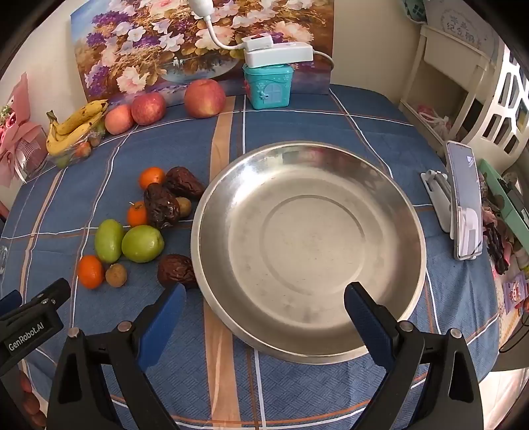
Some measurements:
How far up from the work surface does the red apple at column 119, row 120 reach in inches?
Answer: Roughly 2.0 in
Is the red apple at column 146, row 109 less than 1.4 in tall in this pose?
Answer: Nope
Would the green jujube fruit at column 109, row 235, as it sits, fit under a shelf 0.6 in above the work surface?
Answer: Nope
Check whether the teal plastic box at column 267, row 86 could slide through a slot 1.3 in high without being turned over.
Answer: Nope
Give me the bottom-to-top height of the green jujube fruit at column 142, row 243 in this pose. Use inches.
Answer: Roughly 1.1 in
